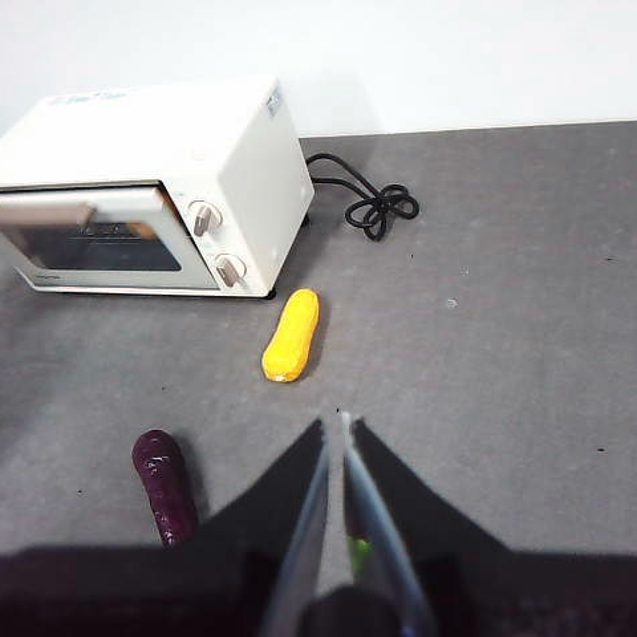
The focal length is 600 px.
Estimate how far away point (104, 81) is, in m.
1.03
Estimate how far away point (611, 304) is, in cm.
62.7
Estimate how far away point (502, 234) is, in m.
0.74
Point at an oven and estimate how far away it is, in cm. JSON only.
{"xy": [147, 147], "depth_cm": 65.0}
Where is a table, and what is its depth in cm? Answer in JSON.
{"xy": [571, 293], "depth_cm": 64.9}
